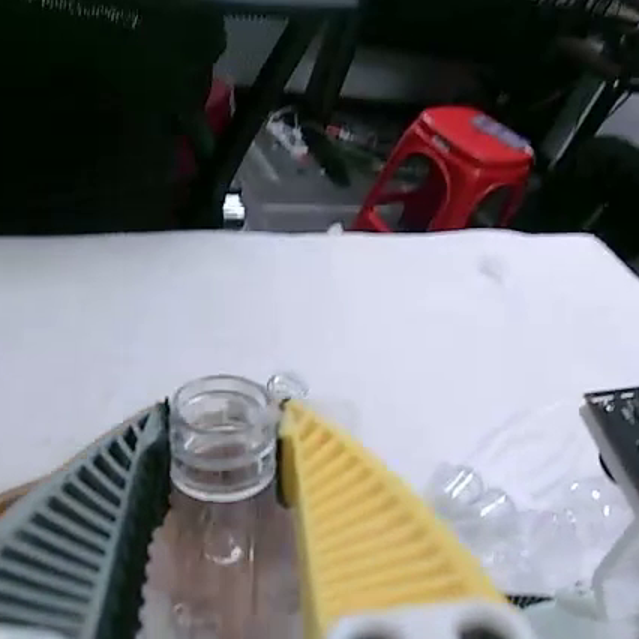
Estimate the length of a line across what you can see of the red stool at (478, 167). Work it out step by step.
Actual size ≈ 31.7 cm
Endpoints: (383, 170), (530, 166)
Apparent size = √((530 - 383)² + (170 - 166)²) = 147 px
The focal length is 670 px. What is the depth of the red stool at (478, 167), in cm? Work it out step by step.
Distance = focal length · actual size / apparent size = 670 · 31.7 / 147 = 144.5 cm
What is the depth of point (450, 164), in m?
1.46
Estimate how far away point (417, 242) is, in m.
0.55
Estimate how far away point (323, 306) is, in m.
0.47
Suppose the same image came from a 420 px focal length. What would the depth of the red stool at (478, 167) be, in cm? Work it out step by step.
Distance = focal length · actual size / apparent size = 420 · 31.7 / 147 = 90.6 cm
